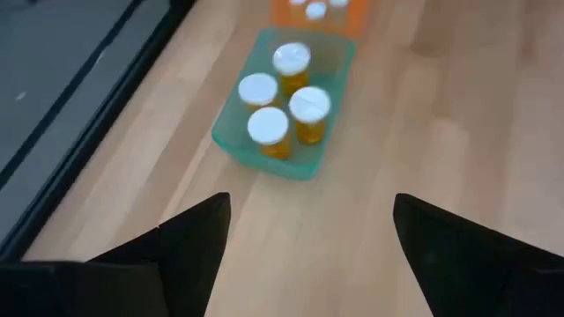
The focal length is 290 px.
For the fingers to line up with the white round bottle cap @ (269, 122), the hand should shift 28mm to the left.
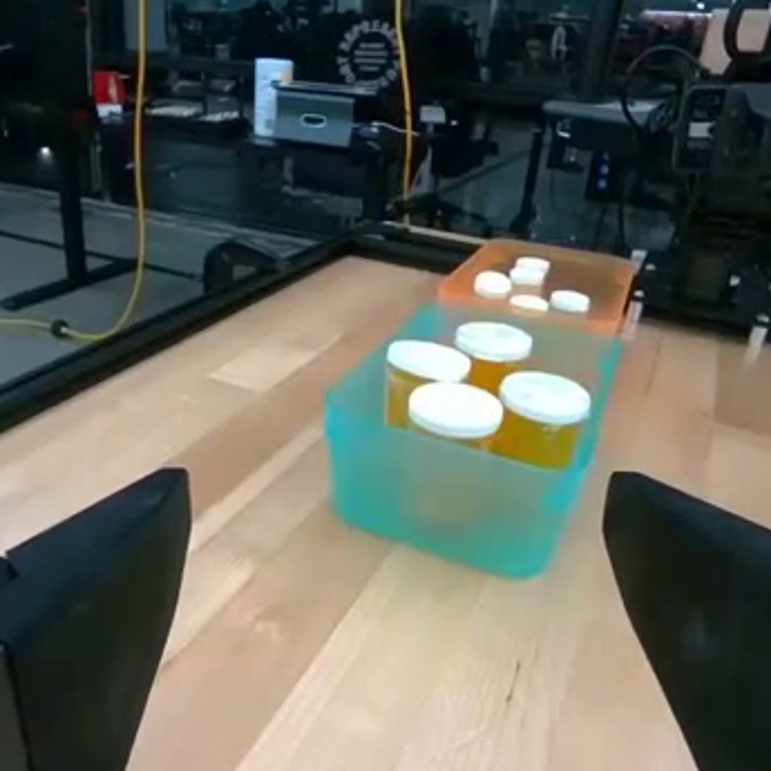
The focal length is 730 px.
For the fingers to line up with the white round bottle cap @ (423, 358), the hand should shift 38mm to the right.
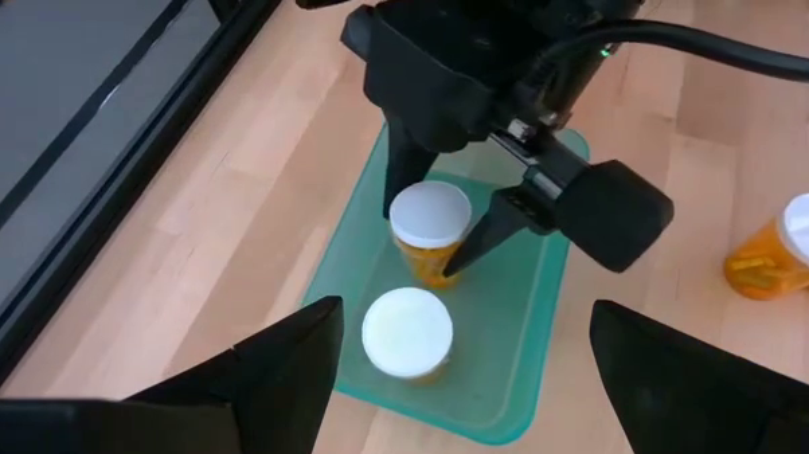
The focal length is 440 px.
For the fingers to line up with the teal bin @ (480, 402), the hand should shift 21mm to the right.
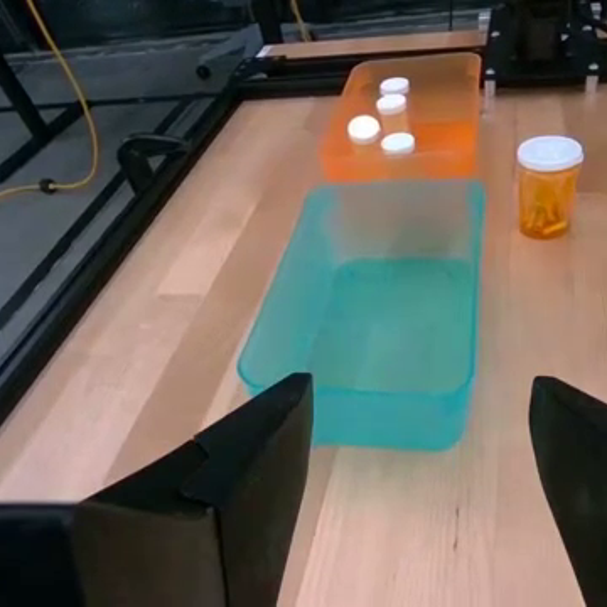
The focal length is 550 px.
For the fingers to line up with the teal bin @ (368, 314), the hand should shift 17mm to the left.
